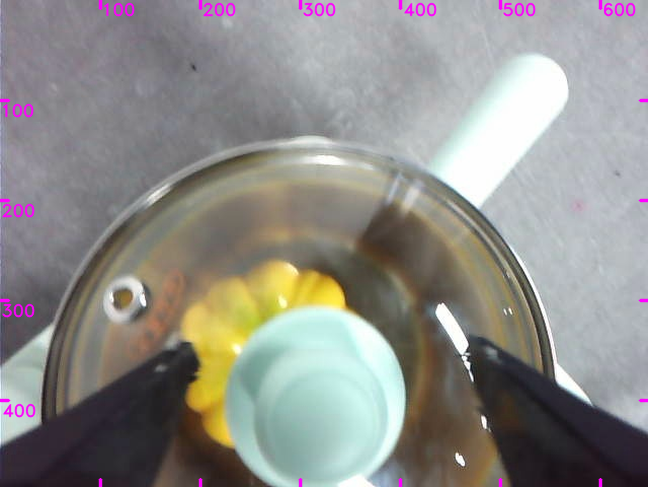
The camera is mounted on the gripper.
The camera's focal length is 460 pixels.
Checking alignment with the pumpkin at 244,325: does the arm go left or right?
left

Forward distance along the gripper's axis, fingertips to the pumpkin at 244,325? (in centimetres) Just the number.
2.7

